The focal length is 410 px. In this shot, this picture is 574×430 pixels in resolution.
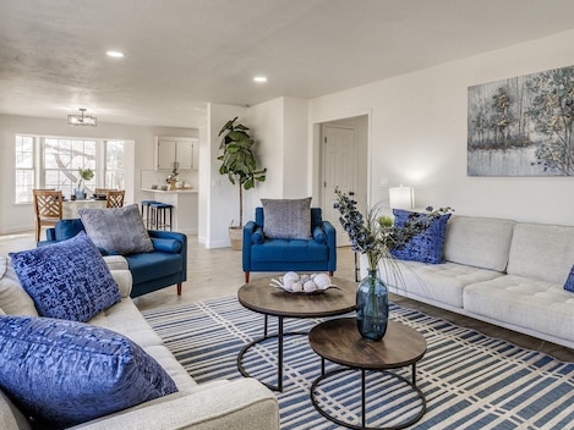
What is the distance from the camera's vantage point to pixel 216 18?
2.97m

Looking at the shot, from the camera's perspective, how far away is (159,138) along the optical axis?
30.2 ft

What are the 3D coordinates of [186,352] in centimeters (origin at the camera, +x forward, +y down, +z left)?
(275, 89, 66)

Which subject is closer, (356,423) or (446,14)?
(356,423)

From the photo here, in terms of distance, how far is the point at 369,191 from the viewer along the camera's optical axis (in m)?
5.17

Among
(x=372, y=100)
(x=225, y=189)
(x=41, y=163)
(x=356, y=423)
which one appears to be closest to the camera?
(x=356, y=423)

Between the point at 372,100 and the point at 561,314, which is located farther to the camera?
the point at 372,100

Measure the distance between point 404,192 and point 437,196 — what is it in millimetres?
372

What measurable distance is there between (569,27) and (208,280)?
4.11 metres

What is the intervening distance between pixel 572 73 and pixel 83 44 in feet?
13.6

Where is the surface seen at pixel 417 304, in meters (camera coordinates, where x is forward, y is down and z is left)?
(3.76, 0.81, -1.19)

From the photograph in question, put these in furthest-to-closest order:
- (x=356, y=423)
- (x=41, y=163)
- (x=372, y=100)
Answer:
(x=41, y=163) > (x=372, y=100) > (x=356, y=423)

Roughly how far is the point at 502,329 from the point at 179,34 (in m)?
3.51

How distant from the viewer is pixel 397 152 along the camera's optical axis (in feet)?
15.5

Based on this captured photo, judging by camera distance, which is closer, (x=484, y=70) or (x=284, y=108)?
(x=484, y=70)

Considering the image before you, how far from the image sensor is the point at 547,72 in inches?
131

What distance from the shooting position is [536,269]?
122 inches

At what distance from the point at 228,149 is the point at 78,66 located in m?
2.33

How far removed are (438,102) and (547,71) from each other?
1.07 m

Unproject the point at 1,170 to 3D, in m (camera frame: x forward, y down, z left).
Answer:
(7.91, -0.89, 5.55)

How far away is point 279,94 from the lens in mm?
5735

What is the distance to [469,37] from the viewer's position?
333 cm

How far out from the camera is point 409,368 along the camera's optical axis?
2.57 metres
